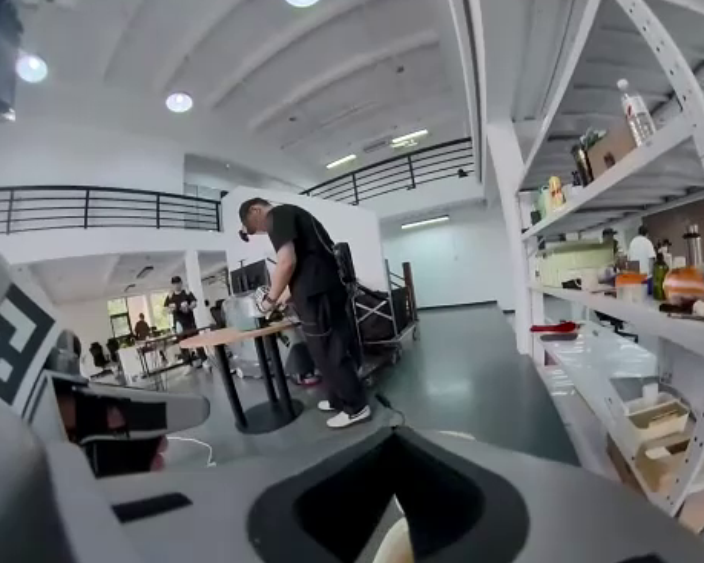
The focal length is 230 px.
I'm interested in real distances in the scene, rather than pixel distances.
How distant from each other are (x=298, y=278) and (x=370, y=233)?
7.213 feet

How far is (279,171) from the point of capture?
669.3 centimetres

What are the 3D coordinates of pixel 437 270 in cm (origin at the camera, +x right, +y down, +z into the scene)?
(194.0, -27.7, 507.7)

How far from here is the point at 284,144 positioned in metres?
6.377

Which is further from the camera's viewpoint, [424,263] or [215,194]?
[215,194]

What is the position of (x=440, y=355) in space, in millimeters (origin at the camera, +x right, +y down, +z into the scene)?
(951, 788, 2291)

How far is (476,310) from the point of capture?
166.68 inches

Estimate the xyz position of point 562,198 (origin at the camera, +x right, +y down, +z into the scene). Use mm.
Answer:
(1035, -468, 882)

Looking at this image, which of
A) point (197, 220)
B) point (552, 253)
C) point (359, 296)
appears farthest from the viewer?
point (197, 220)

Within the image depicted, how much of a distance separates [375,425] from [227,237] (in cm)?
514.0

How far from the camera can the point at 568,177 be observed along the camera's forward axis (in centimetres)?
126.8

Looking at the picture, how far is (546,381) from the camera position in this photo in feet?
4.471

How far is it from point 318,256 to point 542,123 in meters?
2.728

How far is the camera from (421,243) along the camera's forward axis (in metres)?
5.238

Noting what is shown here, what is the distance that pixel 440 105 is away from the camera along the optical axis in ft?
16.333

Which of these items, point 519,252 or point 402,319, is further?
point 402,319

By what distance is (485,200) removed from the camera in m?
4.114

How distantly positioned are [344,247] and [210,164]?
20.364 feet

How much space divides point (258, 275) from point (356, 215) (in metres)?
2.093

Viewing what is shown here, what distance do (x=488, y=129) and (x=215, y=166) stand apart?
6443 millimetres

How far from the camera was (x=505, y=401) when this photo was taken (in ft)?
3.836

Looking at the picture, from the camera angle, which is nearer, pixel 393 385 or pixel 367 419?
pixel 367 419

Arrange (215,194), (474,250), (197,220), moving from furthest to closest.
(215,194) → (197,220) → (474,250)
